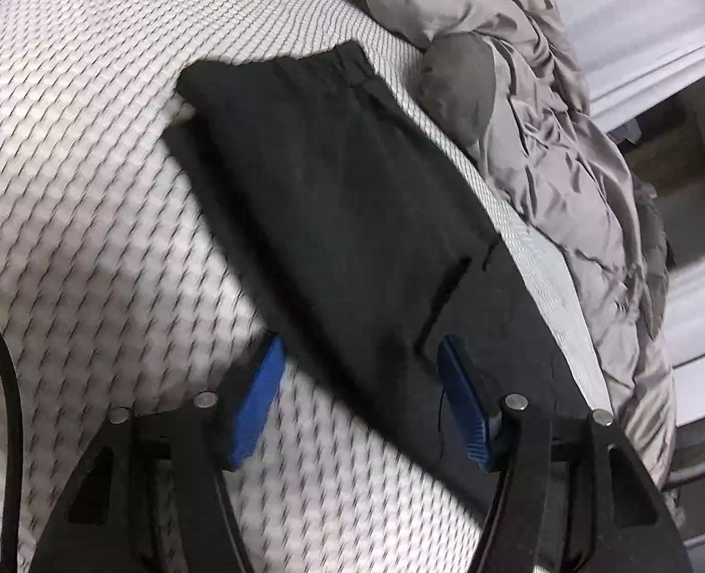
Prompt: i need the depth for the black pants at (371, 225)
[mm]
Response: About 165 millimeters.

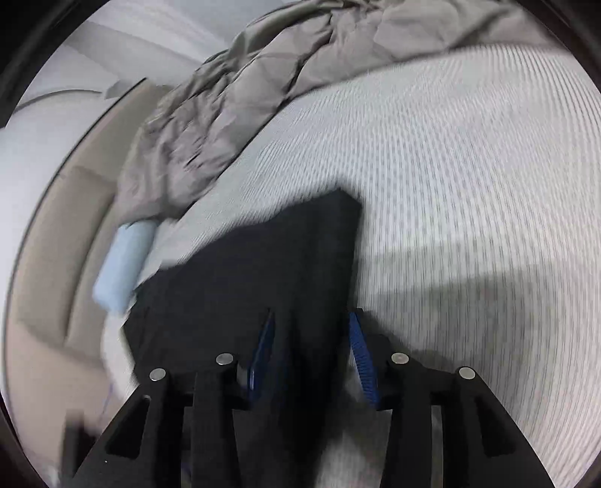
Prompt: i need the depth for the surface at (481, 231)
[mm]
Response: About 108 millimeters.

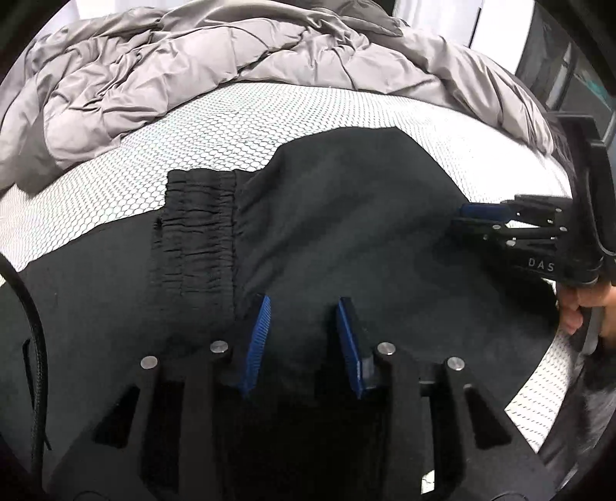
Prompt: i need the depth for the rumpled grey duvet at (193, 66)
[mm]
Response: About 298 millimeters.

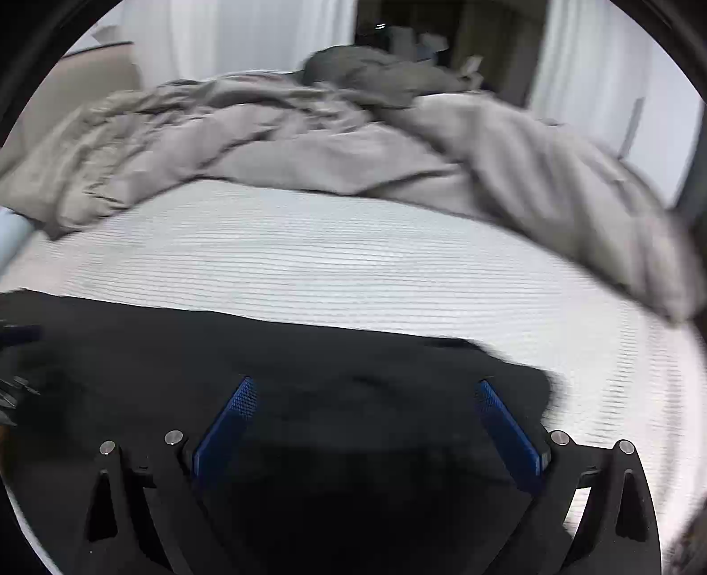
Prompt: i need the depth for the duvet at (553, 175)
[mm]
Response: About 262 millimeters.

